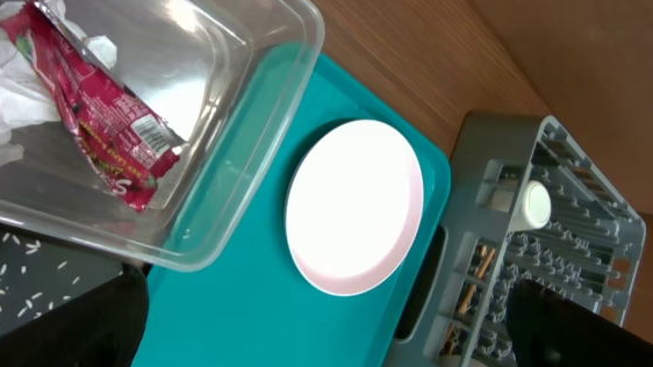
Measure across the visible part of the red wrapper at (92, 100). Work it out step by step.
Physical size: about 12.8 cm
Opposite edges: (20, 11), (156, 179)
Size in the image = sqrt((156 - 20)^2 + (179 - 11)^2) = 216 px
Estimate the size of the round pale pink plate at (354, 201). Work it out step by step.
Physical size: about 19.0 cm
Opposite edges: (354, 121), (354, 294)
Size in the image = 294 - 121 = 173 px
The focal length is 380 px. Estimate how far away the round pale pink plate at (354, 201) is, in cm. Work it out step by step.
Distance from the camera = focal length * physical size / size in the image = 380 * 19.0 / 173 = 41.7 cm
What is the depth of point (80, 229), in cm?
25.6
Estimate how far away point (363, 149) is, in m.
0.41
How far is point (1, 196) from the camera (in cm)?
24.3
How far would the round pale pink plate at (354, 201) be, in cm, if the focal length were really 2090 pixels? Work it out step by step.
Distance from the camera = focal length * physical size / size in the image = 2090 * 19.0 / 173 = 229.5 cm
